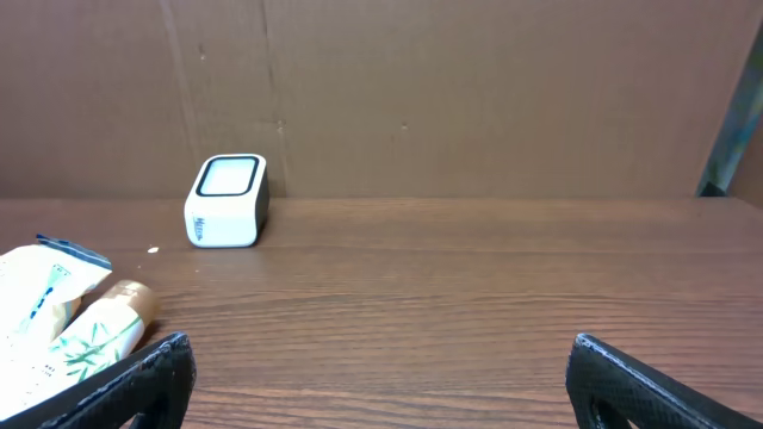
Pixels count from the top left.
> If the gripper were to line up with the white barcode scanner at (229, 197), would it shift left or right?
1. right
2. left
2
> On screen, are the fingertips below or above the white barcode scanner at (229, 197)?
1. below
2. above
1
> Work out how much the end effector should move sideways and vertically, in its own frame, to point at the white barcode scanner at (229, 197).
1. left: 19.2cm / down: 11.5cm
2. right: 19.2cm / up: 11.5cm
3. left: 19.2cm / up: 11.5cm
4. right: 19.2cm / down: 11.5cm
1
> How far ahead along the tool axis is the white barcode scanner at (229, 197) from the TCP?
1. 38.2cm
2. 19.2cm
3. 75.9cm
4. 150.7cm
1
